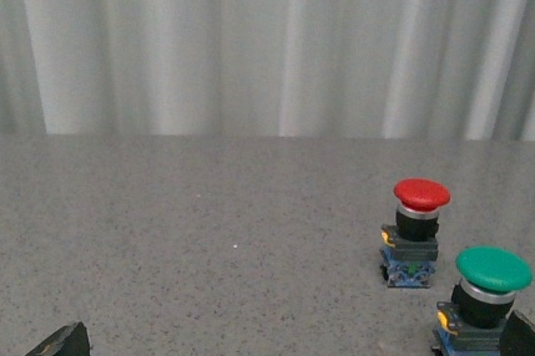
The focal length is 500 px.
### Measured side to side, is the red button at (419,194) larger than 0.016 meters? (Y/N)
Y

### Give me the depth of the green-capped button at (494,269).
approximately 0.266 meters

